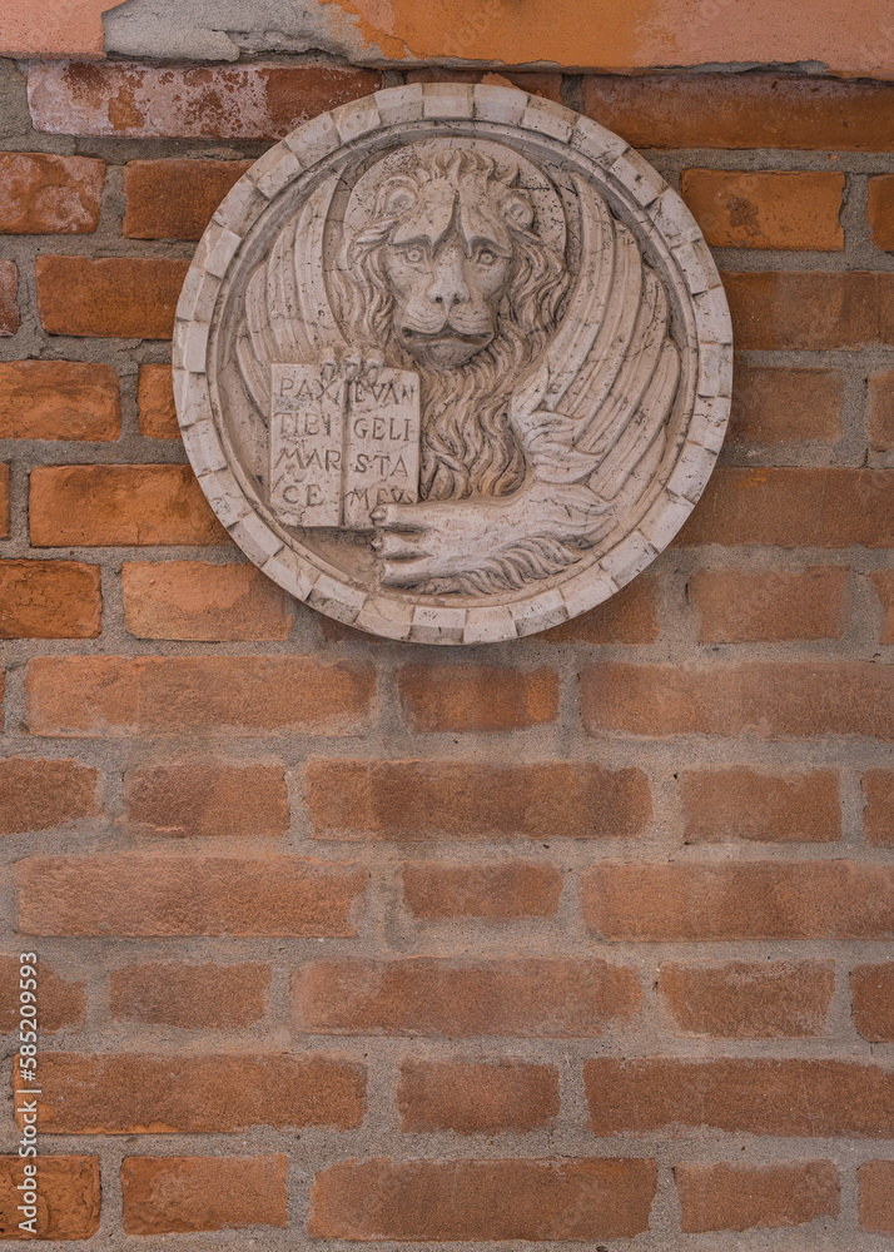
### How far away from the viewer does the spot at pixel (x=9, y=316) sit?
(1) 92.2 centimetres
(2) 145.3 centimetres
(1) 92.2 centimetres

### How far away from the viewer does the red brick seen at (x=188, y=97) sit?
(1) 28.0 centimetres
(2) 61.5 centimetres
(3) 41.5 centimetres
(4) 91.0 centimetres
(4) 91.0 centimetres

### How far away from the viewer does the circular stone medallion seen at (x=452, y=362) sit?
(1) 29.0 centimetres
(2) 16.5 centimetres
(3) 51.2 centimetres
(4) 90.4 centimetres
(4) 90.4 centimetres

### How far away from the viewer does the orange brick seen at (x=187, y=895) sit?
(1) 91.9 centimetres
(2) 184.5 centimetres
(1) 91.9 centimetres

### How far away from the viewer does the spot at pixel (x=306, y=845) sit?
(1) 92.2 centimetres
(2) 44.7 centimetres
(1) 92.2 centimetres

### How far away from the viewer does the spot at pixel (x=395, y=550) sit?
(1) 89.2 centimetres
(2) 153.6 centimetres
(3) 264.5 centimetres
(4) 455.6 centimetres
(1) 89.2 centimetres

